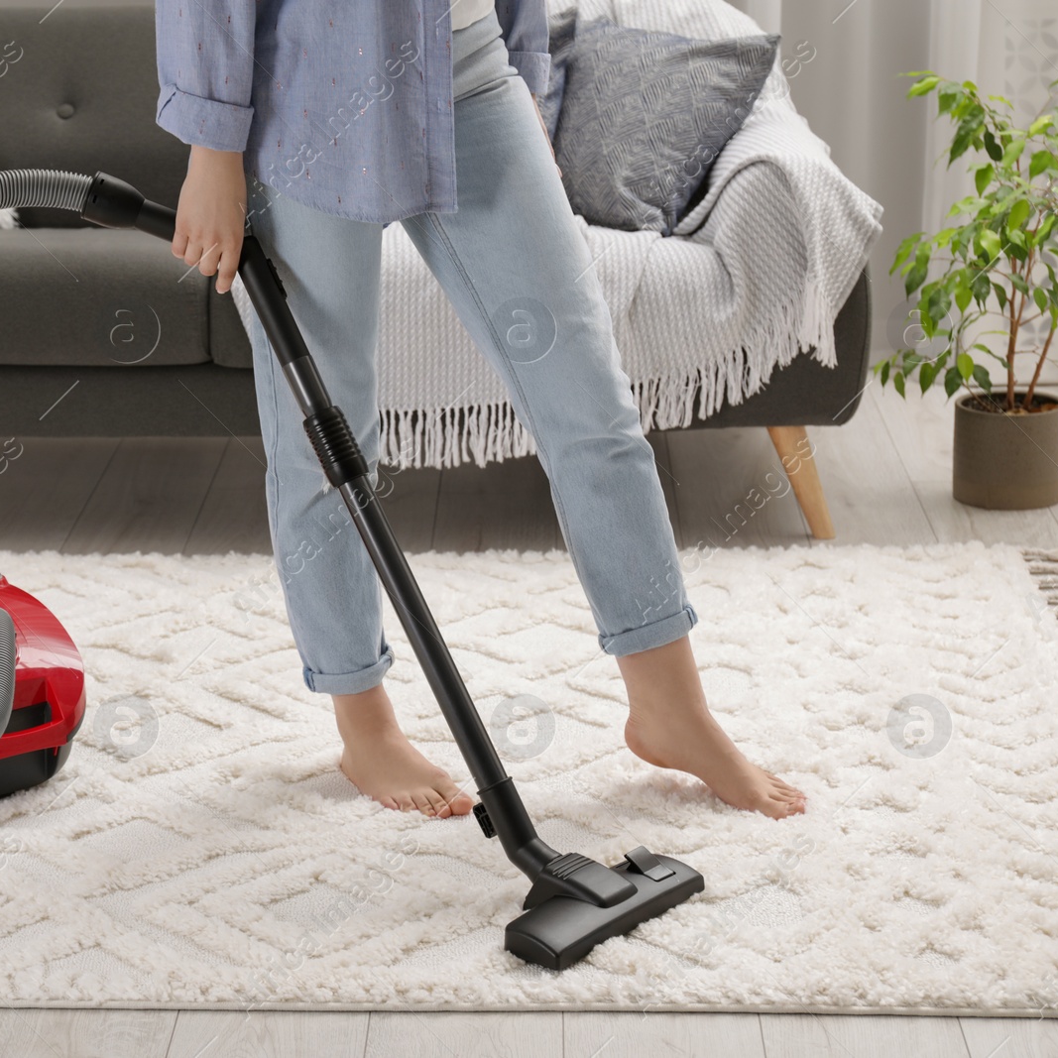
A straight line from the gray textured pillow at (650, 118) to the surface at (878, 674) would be 1.0 metres long.
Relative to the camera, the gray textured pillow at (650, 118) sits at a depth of 3.5 metres.
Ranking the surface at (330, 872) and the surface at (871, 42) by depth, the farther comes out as the surface at (871, 42).
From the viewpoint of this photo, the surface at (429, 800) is 2.6 metres away.
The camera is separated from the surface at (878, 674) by 2.8 metres.
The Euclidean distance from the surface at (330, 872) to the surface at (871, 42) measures 2.4 metres.
